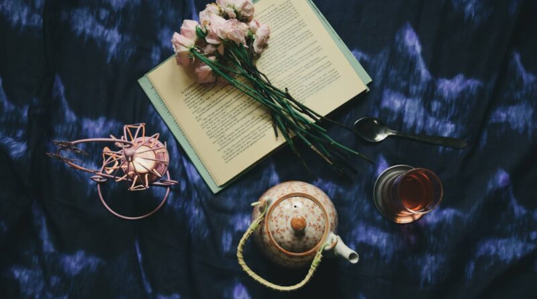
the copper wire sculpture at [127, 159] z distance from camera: 0.68 m
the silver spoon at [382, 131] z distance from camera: 0.79 m
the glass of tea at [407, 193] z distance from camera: 0.75 m
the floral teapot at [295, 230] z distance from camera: 0.64 m
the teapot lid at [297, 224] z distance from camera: 0.63 m
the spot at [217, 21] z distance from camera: 0.72 m
